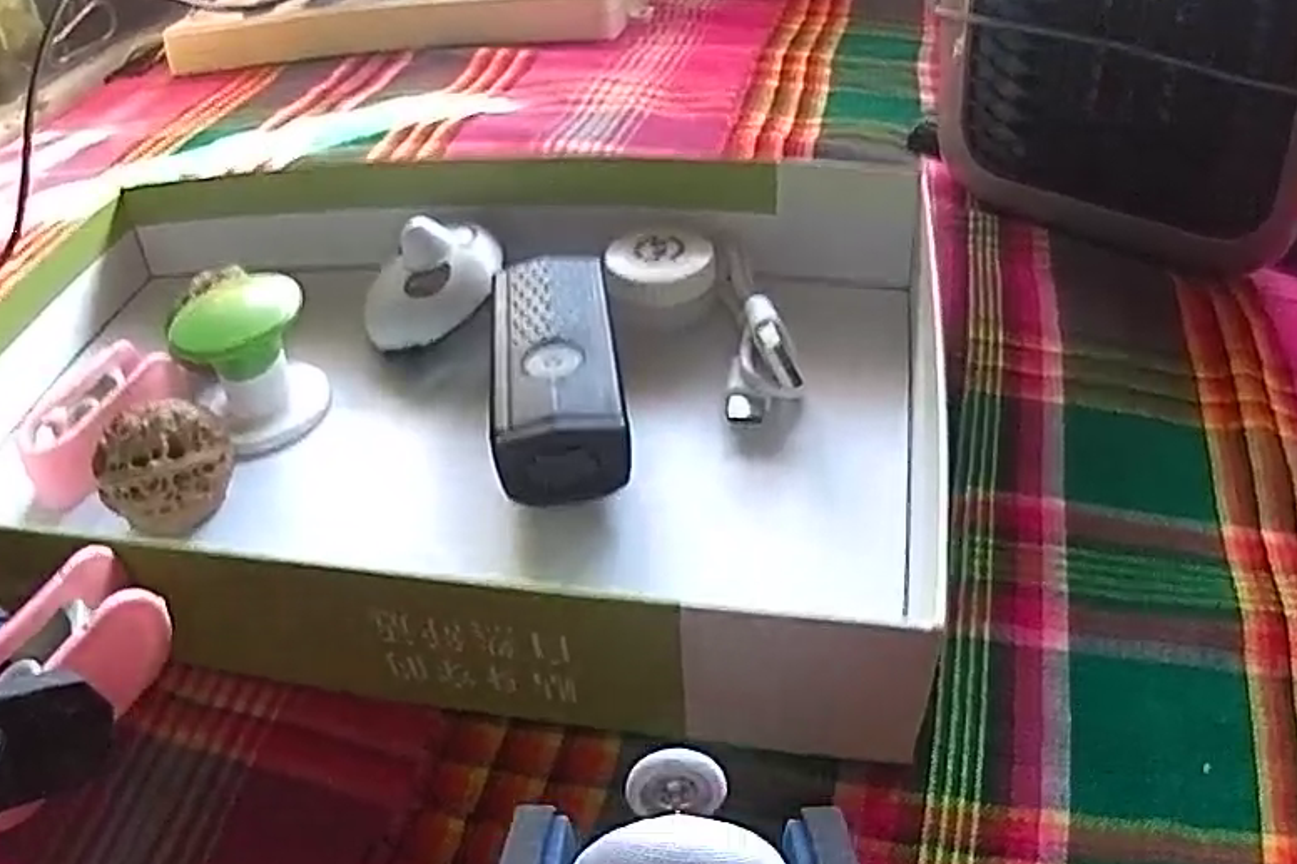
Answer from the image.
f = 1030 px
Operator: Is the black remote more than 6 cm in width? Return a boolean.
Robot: False
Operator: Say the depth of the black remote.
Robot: About 19.6 cm.
